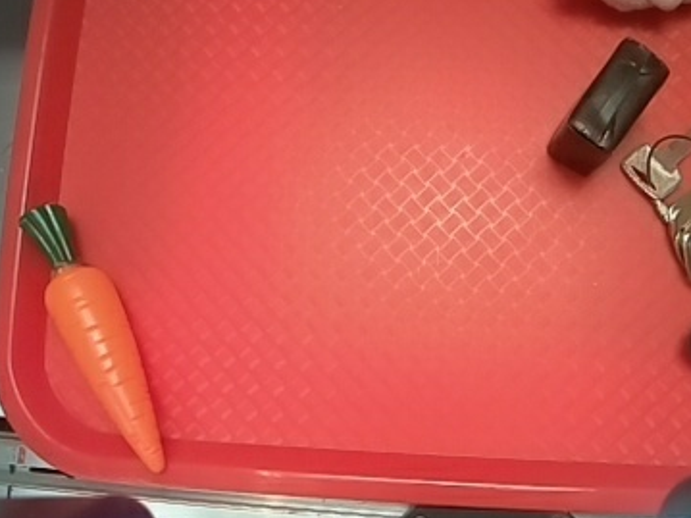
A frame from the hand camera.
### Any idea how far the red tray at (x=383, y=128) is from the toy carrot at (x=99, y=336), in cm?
My estimate is 15.1 cm.

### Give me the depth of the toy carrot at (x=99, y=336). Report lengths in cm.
It's roughly 26.5 cm from the lens.

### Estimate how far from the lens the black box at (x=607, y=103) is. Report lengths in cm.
24.1 cm or so.

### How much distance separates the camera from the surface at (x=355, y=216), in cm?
Roughly 28.1 cm.

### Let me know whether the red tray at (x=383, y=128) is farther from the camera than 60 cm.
No

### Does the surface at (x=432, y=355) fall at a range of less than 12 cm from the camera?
No

